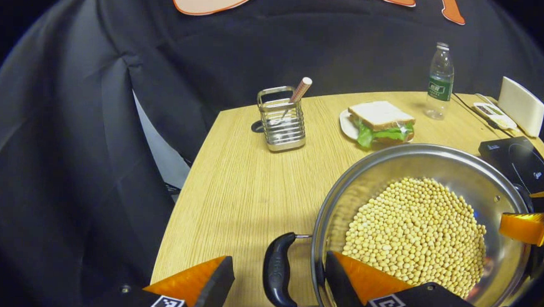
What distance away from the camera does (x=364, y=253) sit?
164 millimetres

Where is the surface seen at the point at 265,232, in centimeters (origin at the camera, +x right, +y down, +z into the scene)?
(-0.8, 11.0, 23.0)

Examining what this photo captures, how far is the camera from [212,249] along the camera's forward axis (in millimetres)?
216

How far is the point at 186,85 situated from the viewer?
653 mm

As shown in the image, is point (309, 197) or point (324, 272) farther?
point (309, 197)

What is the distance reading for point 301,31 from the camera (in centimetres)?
51.5

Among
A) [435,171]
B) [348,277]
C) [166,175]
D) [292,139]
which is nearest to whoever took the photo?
[348,277]

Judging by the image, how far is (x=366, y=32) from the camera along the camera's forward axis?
1.610ft

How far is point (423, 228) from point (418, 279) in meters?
0.07

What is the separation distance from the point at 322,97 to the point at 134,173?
643 millimetres

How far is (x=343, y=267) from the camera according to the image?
10.8 cm

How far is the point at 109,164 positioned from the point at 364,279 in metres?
0.65

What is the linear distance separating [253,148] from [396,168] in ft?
0.86

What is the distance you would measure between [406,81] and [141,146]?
3.129 feet

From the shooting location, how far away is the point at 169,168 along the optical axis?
69.9cm

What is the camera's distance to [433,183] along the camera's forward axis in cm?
19.8

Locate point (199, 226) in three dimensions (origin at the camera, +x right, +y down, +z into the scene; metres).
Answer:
(-0.102, 0.115, 0.251)

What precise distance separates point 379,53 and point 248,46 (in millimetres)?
437

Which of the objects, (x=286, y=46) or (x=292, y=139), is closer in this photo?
(x=292, y=139)

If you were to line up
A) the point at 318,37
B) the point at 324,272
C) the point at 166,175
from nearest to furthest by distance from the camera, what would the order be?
the point at 324,272 → the point at 318,37 → the point at 166,175

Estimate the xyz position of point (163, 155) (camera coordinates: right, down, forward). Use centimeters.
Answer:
(-40.7, 0.4, 67.3)

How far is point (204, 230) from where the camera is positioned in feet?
0.80

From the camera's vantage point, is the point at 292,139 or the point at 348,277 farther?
the point at 292,139
